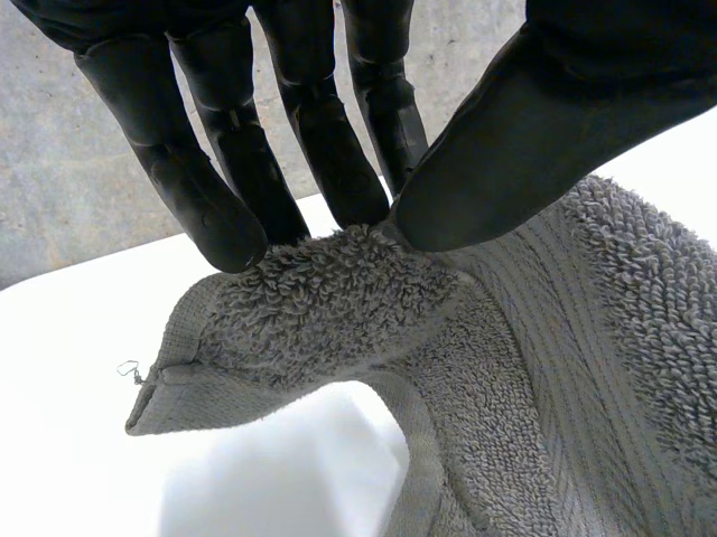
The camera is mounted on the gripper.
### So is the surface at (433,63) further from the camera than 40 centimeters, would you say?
yes

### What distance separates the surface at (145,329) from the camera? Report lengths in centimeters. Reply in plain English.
From where the picture was taken, the surface at (145,329) is about 38.1 centimeters away.

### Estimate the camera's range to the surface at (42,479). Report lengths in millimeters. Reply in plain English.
The depth of the surface at (42,479) is 249 millimeters.

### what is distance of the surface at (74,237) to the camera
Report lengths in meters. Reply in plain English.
The camera sees the surface at (74,237) at a depth of 0.578 meters.

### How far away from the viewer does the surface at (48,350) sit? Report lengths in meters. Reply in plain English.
The estimated depth of the surface at (48,350) from the camera is 0.379 meters.

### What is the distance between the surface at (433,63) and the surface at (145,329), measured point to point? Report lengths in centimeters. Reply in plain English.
The surface at (433,63) and the surface at (145,329) sit about 54.5 centimeters from each other.

